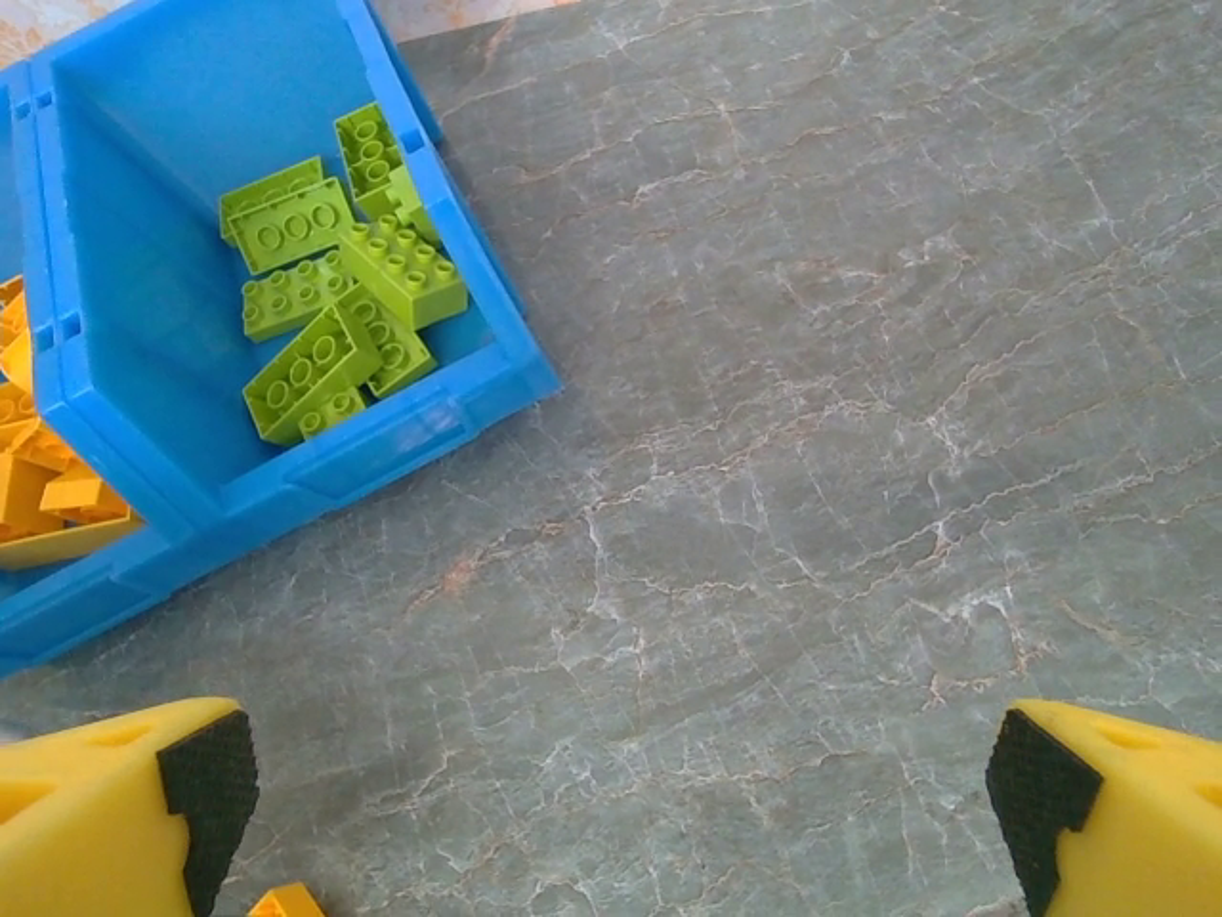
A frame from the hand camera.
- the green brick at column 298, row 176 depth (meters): 0.414
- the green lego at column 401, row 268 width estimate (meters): 0.035
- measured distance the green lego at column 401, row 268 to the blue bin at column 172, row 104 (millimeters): 153
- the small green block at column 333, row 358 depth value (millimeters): 336
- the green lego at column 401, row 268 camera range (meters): 0.348
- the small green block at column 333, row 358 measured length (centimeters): 6.9
